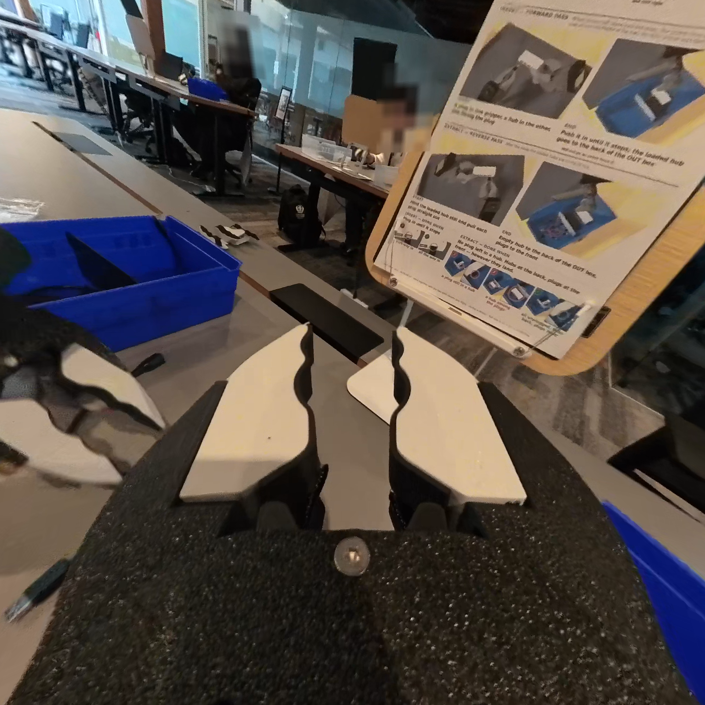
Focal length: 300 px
Tell me how far into the scene the instruction board at pixel (553, 191) sits, measured from the camera. Roughly 34.0 cm
Is the spot at (44, 182) less than 30 cm away from where the picture was taken? Write 1 for yes and 0 for no. 0
For this image, determine the depth of the spot at (508, 434). Roughly 7.5 cm
How far does the spot at (93, 35) lie from the point of view of this shot? Roughly 450.5 cm
Are the camera and the spot at (235, 201) separated by more than 510 cm? Write 1 for yes and 0 for no. 0
Please determine how far apart the instruction board at pixel (553, 191) and the spot at (508, 434) are. Roughly 38.8 cm
